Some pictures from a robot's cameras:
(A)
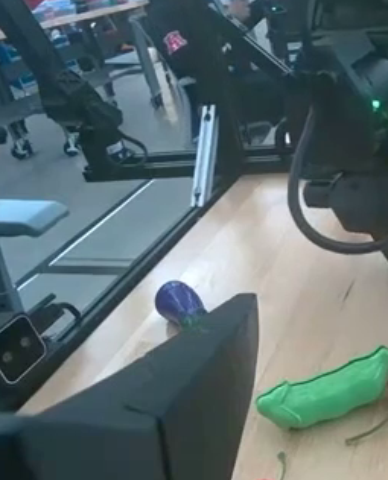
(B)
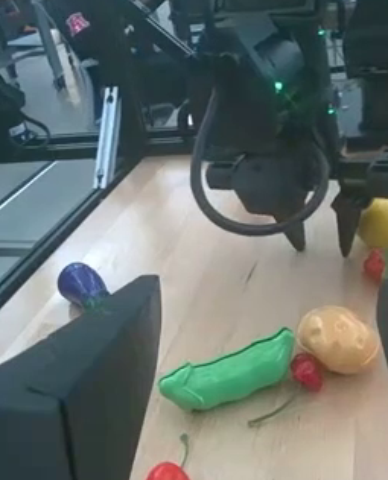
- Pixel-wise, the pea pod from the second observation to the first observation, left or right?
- Right.
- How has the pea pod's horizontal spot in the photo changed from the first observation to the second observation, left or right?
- Left.
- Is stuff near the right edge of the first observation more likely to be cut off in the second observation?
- No.
